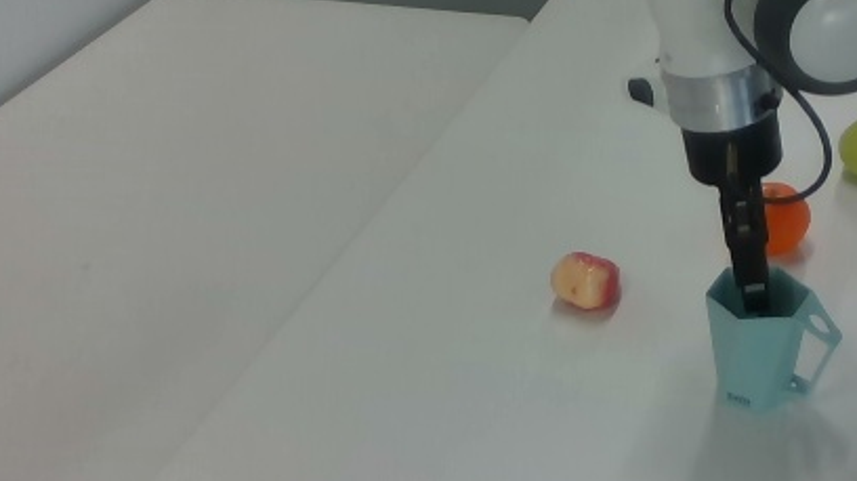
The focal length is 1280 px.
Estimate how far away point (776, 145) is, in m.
0.99
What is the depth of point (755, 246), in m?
0.99
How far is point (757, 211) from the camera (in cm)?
101.3
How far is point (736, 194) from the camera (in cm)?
99.5
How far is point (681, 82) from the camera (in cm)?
94.7
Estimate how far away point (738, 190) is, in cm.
99.2
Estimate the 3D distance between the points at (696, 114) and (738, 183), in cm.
6.9
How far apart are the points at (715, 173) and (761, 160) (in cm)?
3.6
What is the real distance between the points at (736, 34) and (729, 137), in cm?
9.9
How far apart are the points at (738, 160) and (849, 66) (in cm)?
17.0
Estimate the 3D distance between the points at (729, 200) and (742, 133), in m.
0.06
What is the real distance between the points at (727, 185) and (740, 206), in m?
0.02
